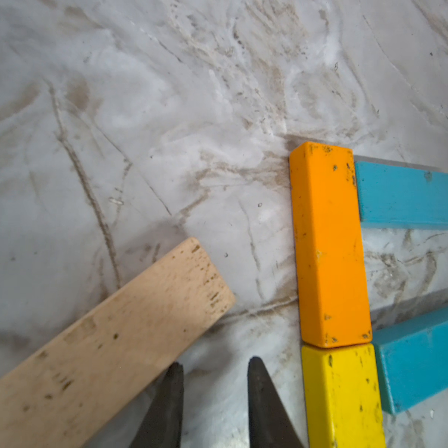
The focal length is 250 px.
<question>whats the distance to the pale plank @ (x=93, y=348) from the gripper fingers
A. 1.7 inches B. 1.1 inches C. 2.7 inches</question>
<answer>A</answer>
